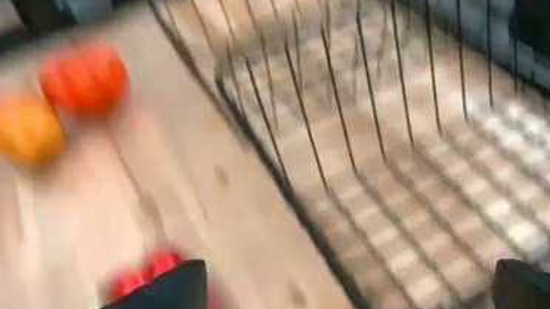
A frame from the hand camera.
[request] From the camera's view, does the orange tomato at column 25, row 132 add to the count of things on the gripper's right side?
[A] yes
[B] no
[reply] B
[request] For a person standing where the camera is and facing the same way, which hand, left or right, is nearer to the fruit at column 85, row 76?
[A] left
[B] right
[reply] A
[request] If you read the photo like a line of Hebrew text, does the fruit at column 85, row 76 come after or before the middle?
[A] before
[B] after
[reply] B
